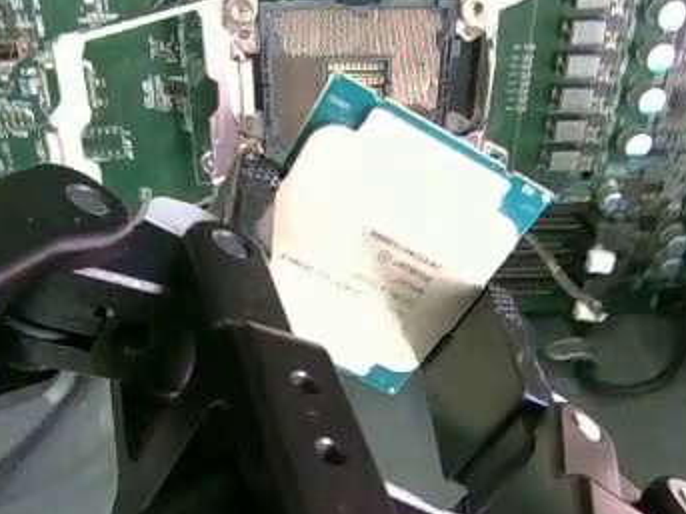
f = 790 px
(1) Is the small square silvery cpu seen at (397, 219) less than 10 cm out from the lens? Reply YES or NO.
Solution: NO.
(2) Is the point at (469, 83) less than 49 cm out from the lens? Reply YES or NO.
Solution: YES.
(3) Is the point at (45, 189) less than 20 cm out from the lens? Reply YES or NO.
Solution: YES.
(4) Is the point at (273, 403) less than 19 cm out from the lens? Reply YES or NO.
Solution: YES.
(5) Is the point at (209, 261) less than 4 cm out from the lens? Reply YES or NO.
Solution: NO.
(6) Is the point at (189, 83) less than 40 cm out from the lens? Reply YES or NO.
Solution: YES.
